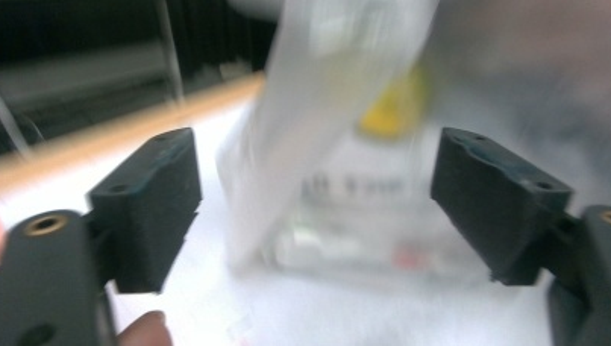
**Range to the surface at [401, 235]? Use millimetres.**
314 millimeters.

**How far does the camera sit from the surface at [231, 34]? Use millimetres.**
1978 millimeters.

**What distance separates the surface at [93, 231] from the camera? Use millimetres.**
72 millimeters.

